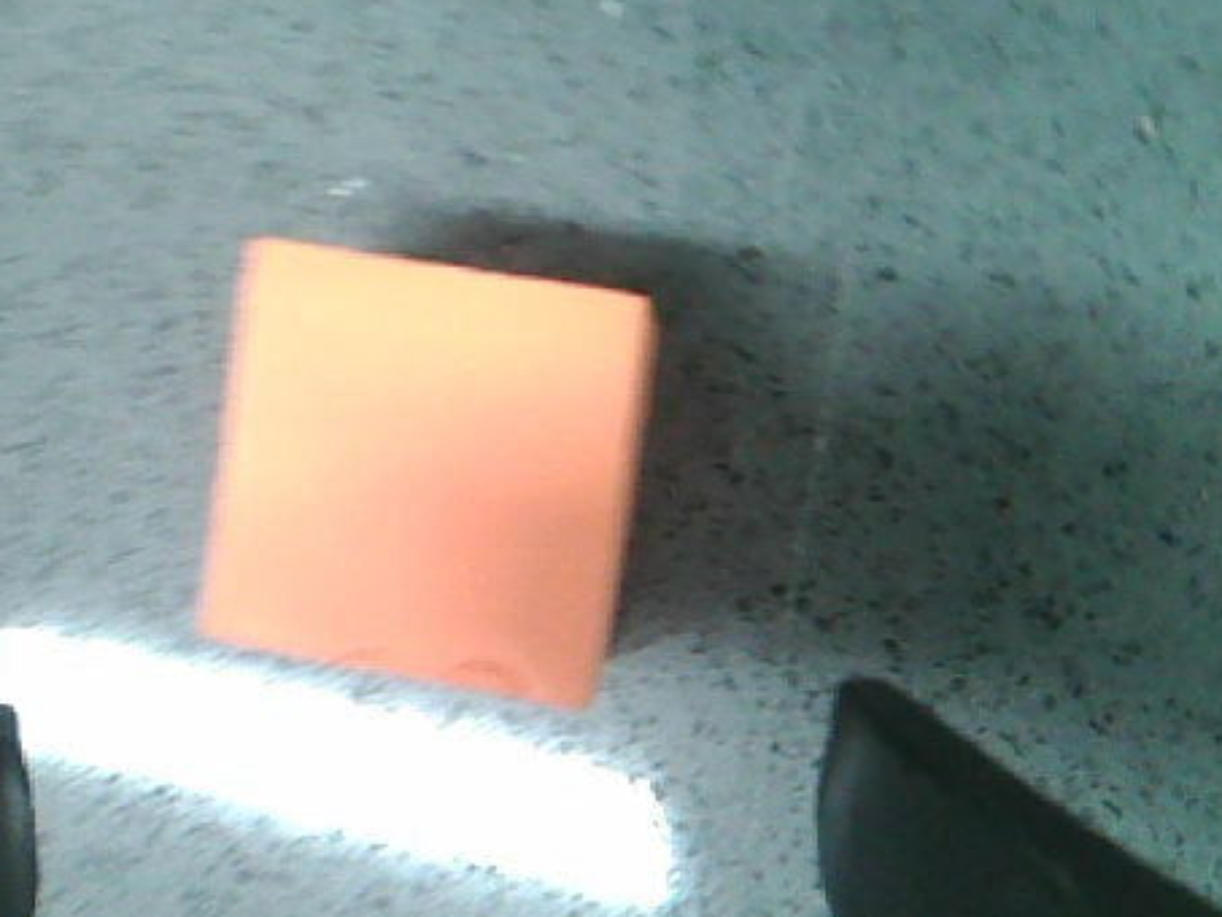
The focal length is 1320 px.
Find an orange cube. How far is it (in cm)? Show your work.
Pixel: (435, 422)
Edges: (224, 441), (632, 504)
Size in the image = √((632 - 224)² + (504 - 441)²) = 413 px
Physical size ≈ 5.9 cm
Depth = focal length · physical size / size in the image = 1320 · 5.9 / 413 = 18.9 cm
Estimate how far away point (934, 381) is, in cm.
23.4
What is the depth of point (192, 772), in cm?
25.7
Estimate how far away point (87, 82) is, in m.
0.263
